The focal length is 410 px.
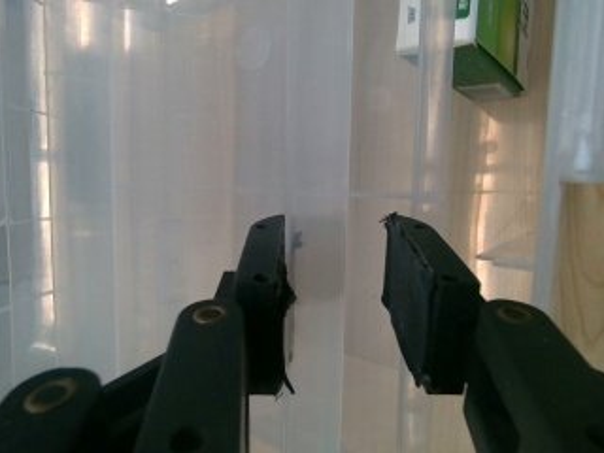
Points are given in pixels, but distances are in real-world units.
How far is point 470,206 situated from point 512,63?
8.2 centimetres

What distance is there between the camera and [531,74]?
0.21m

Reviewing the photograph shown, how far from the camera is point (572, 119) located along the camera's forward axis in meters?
0.12

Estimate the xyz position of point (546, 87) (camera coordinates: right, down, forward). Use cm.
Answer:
(12.3, -7.0, 20.6)

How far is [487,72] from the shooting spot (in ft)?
0.55

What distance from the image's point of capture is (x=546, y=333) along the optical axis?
0.07 metres

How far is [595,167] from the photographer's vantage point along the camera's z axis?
4.68 inches

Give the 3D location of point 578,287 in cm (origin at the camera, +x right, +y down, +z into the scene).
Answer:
(13.8, 3.1, 20.5)

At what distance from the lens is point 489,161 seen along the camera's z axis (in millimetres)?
224

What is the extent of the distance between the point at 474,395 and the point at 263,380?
3.9cm

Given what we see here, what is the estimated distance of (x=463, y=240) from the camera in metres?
0.23

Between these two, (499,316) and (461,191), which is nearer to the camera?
(499,316)

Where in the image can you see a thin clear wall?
[319,142]

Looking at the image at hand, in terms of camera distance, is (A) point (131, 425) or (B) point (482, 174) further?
(B) point (482, 174)

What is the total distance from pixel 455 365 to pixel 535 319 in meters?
0.02

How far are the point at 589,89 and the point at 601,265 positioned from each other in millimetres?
118

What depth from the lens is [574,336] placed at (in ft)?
0.68

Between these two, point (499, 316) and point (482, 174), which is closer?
point (499, 316)
